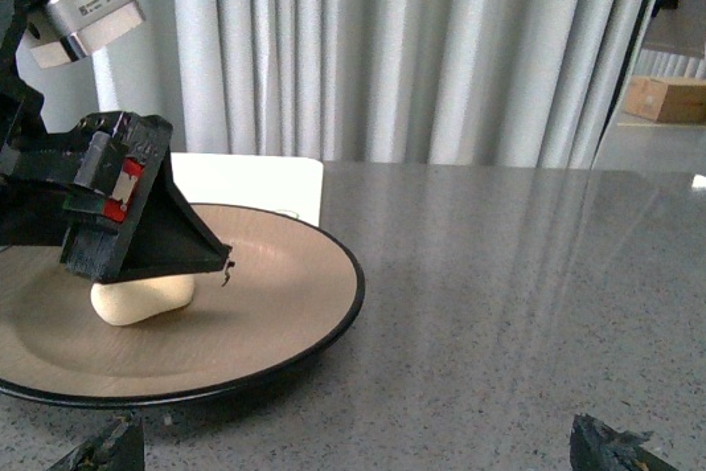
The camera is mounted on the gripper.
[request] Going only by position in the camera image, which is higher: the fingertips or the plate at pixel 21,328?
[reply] The plate at pixel 21,328
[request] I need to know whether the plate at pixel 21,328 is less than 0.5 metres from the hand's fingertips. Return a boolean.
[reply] True
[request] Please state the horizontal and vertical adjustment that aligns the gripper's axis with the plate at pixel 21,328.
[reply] Left by 0.157 metres, then down by 0.076 metres
